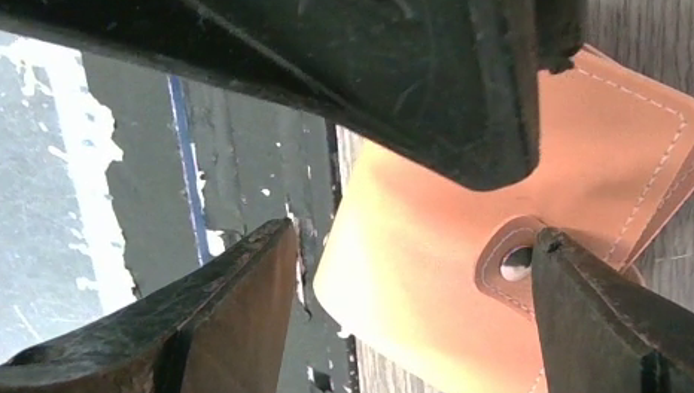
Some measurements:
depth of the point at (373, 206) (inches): 6.3
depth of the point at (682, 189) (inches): 5.1
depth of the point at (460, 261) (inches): 6.0
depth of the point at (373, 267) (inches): 6.5
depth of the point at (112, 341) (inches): 3.4
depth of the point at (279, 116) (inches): 8.2
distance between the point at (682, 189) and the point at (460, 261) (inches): 2.0
